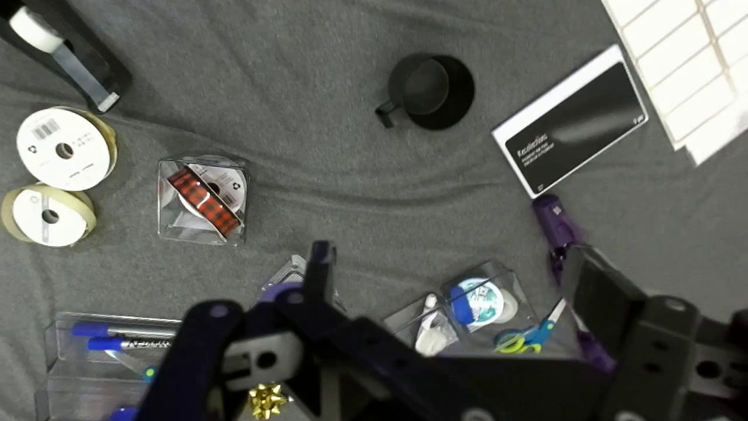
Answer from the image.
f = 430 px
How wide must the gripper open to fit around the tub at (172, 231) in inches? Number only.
4.6
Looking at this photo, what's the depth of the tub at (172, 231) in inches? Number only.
23.0
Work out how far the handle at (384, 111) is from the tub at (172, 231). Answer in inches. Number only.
12.9
